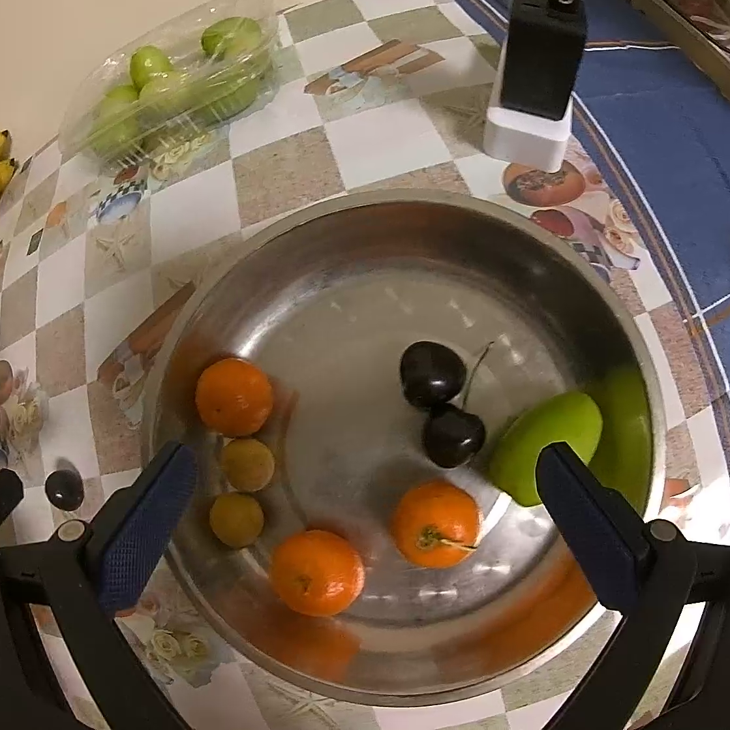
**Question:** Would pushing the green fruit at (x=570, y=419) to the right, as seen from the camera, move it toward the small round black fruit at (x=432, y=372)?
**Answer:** no

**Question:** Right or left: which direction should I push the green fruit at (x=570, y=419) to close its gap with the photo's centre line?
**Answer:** left

